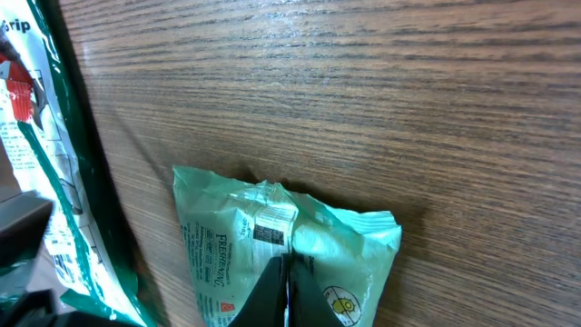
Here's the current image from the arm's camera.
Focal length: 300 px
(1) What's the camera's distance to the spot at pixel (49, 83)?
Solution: It's roughly 155 millimetres from the lens.
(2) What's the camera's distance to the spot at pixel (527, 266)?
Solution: It's roughly 74 millimetres from the lens.
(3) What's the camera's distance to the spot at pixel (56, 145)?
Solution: It's roughly 168 millimetres from the lens.
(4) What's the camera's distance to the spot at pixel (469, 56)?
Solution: It's roughly 66 millimetres from the lens.
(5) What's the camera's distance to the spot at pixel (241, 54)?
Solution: It's roughly 98 millimetres from the lens.
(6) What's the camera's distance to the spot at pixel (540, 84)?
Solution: It's roughly 61 millimetres from the lens.
